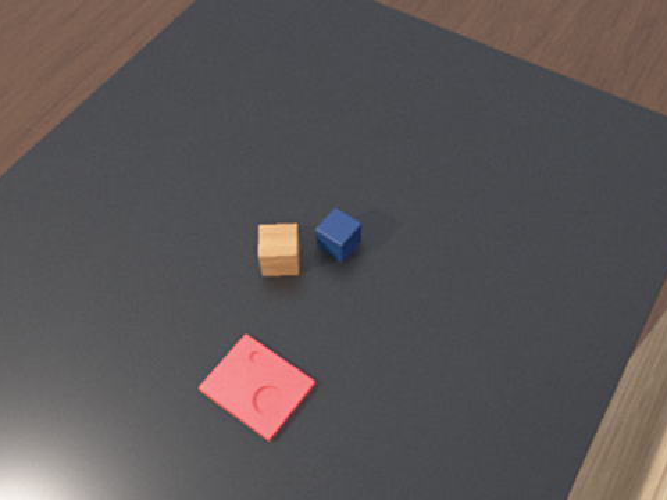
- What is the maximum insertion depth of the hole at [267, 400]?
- 0.6 centimeters.
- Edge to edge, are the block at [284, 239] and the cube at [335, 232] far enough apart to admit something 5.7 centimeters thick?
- No.
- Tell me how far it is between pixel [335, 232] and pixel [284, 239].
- 7.7 centimeters.
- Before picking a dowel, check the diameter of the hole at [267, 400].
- 4.1 centimeters.
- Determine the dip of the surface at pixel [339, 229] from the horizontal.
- 0 degrees.
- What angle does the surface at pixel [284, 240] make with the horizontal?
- 0 degrees.
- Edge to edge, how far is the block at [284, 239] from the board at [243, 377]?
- 10.4 centimeters.
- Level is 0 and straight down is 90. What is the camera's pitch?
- 57 degrees.
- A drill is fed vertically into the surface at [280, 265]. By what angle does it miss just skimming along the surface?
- 0 degrees.
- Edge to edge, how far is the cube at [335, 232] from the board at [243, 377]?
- 18.2 centimeters.
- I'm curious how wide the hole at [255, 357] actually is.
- 1.7 centimeters.
